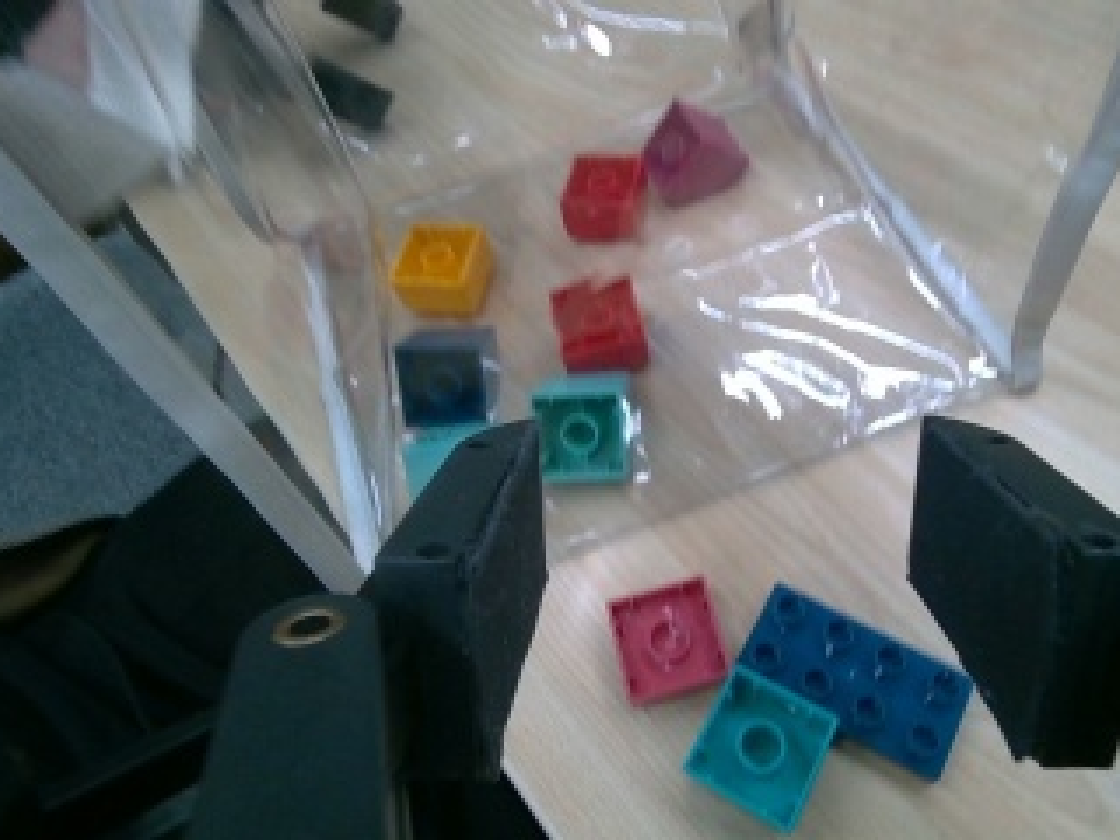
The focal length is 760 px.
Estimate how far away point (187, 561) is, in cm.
33.2
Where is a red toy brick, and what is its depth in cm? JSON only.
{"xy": [610, 180], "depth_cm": 32.5}
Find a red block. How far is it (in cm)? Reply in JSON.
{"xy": [670, 656], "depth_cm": 22.7}
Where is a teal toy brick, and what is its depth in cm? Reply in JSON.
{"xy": [764, 743], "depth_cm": 21.0}
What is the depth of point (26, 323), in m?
1.26
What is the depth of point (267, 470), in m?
0.19
